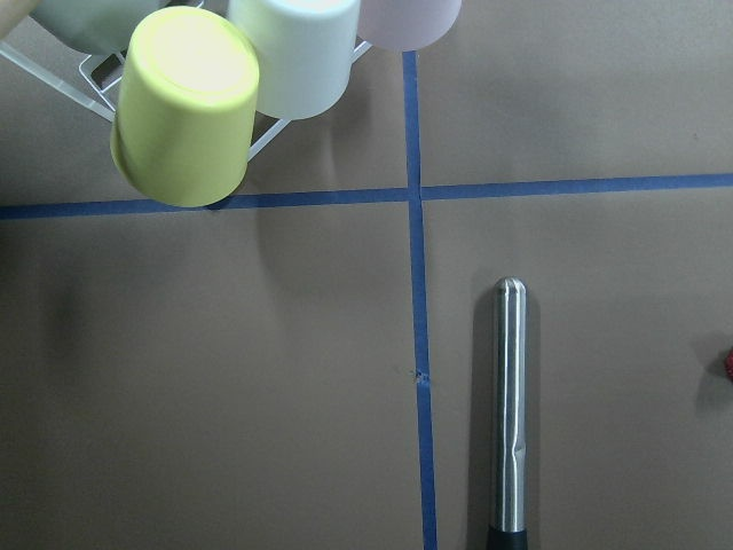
Range to the surface at column 60, row 57?
A) 59.9 centimetres B) 39.2 centimetres C) 91.7 centimetres D) 140.3 centimetres
B) 39.2 centimetres
Range to the surface at column 677, row 285?
A) 38.3 centimetres B) 19.8 centimetres
A) 38.3 centimetres
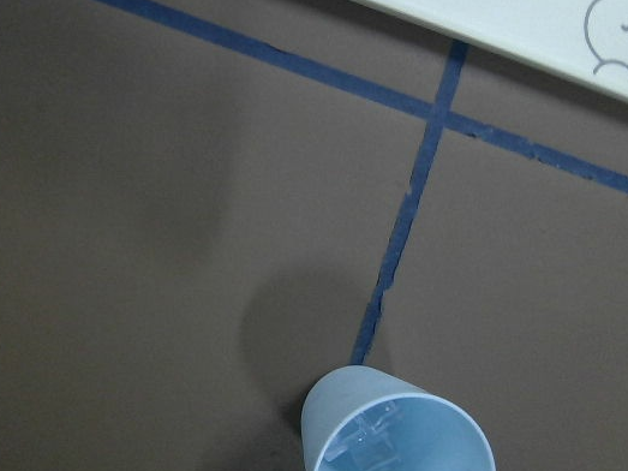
Range to the surface at column 78, row 147?
A) 40.9 centimetres B) 27.7 centimetres
B) 27.7 centimetres
Range to the surface at column 183, row 434?
A) 59.0 centimetres B) 41.4 centimetres C) 29.0 centimetres
C) 29.0 centimetres
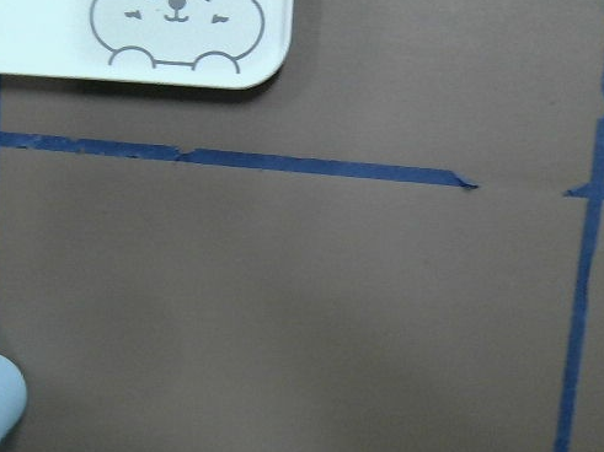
Range to the surface at column 456, row 208?
A) 36.9 centimetres B) 60.3 centimetres
A) 36.9 centimetres
Range to the surface at column 306, row 7?
A) 19.3 centimetres B) 36.6 centimetres
B) 36.6 centimetres
